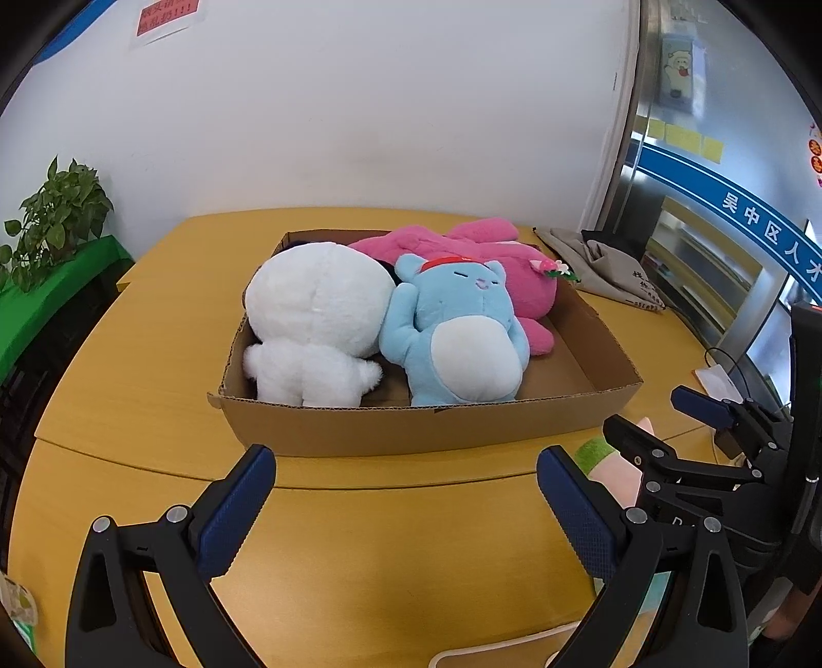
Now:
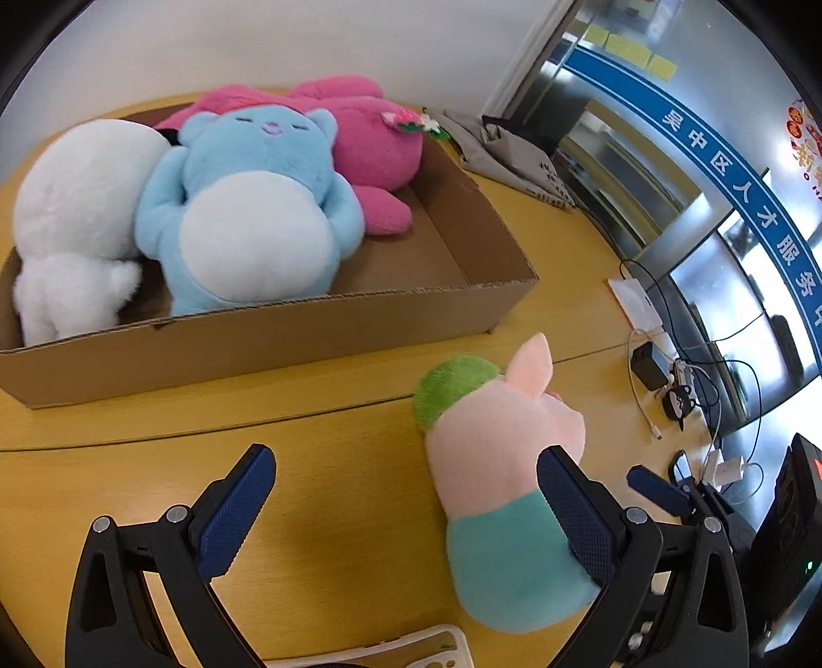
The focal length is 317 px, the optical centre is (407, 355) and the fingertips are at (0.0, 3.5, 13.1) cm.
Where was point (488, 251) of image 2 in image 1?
[608, 364]
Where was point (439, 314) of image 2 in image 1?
[583, 411]
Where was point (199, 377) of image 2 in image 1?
[430, 449]
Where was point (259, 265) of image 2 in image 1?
[488, 379]
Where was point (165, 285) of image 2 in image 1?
[405, 383]
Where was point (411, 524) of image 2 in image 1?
[563, 553]
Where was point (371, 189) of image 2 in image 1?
[527, 320]
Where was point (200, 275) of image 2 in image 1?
[449, 381]
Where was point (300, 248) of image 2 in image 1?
[509, 369]
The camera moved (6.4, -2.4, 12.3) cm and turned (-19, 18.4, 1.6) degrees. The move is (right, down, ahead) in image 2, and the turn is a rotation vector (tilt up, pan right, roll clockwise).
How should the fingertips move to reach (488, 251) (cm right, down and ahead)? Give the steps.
In image 1: (608, 364)
Lens distortion: too large to triangulate
Depth by eye ≈ 29.2 cm
Right of the camera ≈ 8.0 cm
Down from the camera ≈ -10.2 cm
Offset = (right, down, depth) - fingertips = (8.0, -10.2, 29.2) - (0.0, 3.5, 13.1) = (8.0, -13.7, 16.1) cm
Would closing now pinch that exact spot? no
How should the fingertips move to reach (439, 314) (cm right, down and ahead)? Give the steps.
In image 1: (583, 411)
Lens distortion: too large to triangulate
Depth by eye ≈ 22.4 cm
Right of the camera = (x - centre x) × depth / focal length = (439 - 407) × 22.4 / 317 = 2.3 cm
Down from the camera = (y - centre y) × depth / focal length = (314 - 355) × 22.4 / 317 = -2.9 cm
Offset = (right, down, depth) - fingertips = (2.3, -2.9, 22.4) - (0.0, 3.5, 13.1) = (2.3, -6.4, 9.3) cm
Would closing now pinch that exact spot? no
